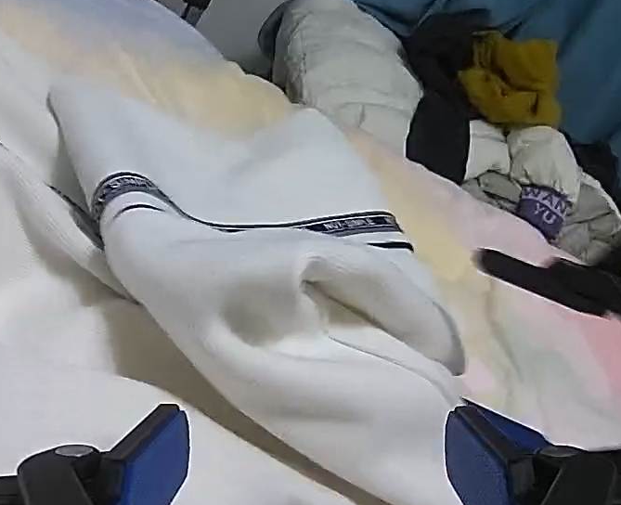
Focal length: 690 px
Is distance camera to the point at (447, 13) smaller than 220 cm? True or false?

True

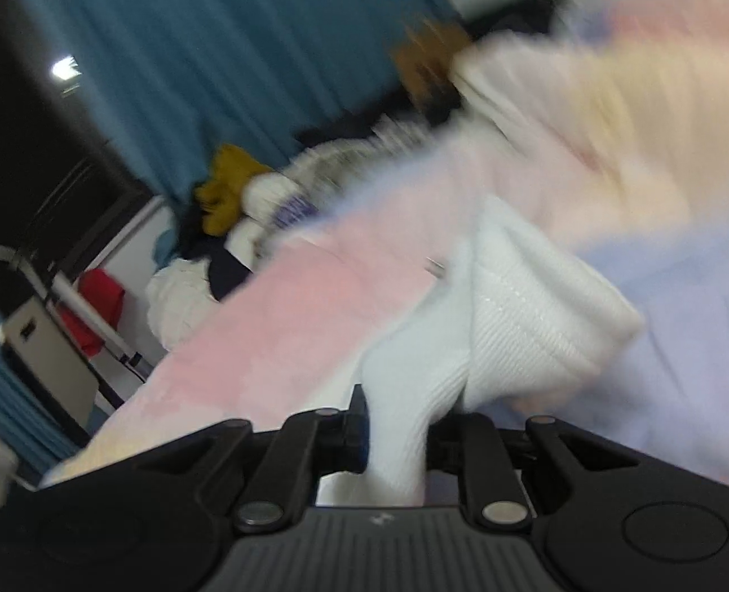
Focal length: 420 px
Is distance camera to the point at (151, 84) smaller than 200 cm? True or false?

True

